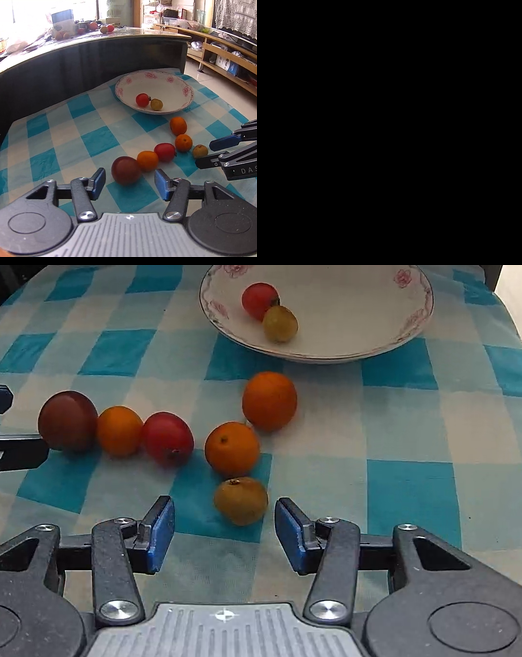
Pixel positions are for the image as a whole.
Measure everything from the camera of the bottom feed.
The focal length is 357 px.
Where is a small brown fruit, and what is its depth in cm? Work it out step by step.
Position in the image: (241, 501)
Edge pixels: (215, 506), (268, 496)
Size in pixels = sqrt((268 - 215)^2 + (506 - 496)^2) = 54 px
Physical size: about 2.7 cm
Depth = focal length * physical size / size in pixels = 357 * 2.7 / 54 = 17.9 cm
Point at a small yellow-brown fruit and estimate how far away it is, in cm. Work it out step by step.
Position in the image: (279, 323)
Edge pixels: (266, 312), (292, 338)
Size in pixels = sqrt((292 - 266)^2 + (338 - 312)^2) = 37 px
Physical size: about 2.6 cm
Depth = focal length * physical size / size in pixels = 357 * 2.6 / 37 = 25.1 cm
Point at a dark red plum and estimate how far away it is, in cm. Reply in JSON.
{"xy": [67, 421], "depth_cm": 21.0}
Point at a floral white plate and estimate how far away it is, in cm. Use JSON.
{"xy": [408, 272], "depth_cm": 25.2}
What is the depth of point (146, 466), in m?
0.217
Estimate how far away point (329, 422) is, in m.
0.215
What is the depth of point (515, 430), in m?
0.182
